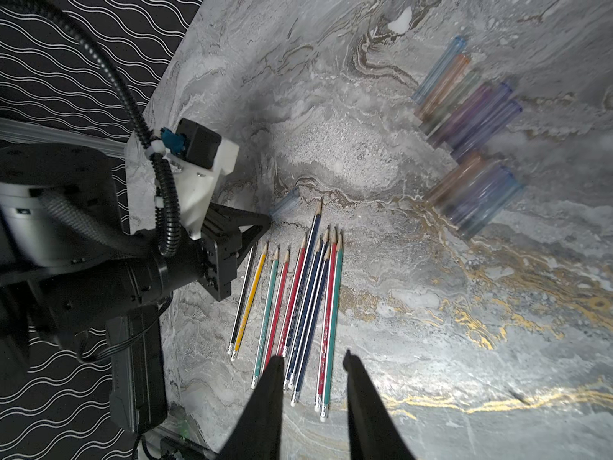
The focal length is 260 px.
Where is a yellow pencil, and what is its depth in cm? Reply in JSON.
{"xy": [264, 251], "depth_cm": 33.4}
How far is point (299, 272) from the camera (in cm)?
29.3
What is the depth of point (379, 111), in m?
0.234
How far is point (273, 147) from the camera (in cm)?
32.9
